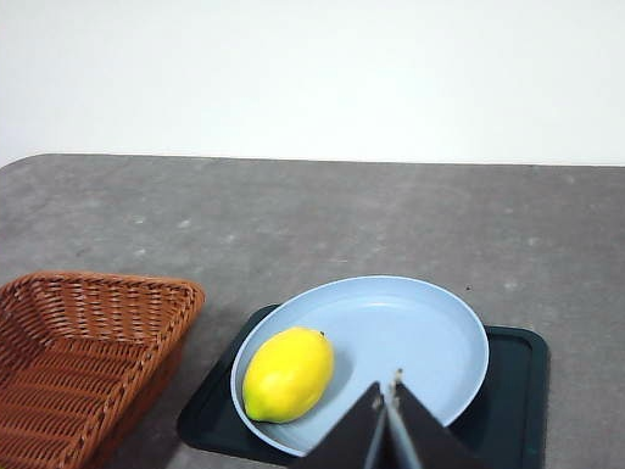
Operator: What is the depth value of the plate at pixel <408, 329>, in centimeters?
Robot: 46.9 cm
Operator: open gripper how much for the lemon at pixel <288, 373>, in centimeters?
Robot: 5.8 cm
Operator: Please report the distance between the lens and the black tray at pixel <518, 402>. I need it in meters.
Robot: 0.406 m
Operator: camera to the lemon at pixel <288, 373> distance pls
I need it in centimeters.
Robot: 38.2 cm
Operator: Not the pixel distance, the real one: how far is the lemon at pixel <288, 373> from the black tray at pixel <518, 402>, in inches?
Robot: 6.7 in
